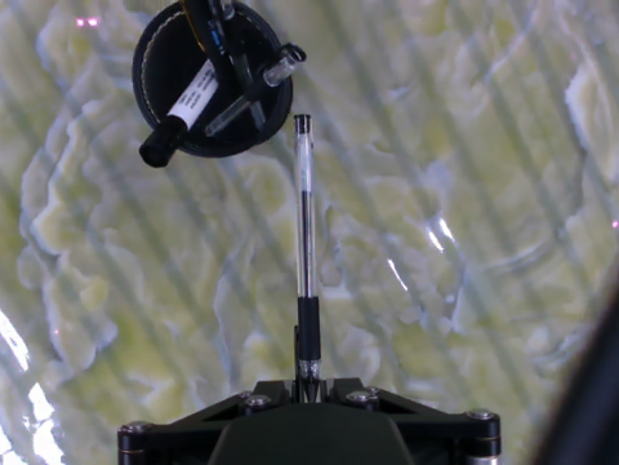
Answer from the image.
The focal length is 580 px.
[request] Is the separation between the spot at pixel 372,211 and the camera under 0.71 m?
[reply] yes
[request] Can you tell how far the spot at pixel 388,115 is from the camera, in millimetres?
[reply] 435
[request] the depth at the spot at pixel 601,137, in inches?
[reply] 17.1
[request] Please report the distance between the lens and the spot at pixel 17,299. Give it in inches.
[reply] 18.4
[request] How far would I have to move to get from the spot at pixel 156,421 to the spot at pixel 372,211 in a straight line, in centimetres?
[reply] 24.8
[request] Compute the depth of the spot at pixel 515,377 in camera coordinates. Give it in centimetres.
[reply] 46.7
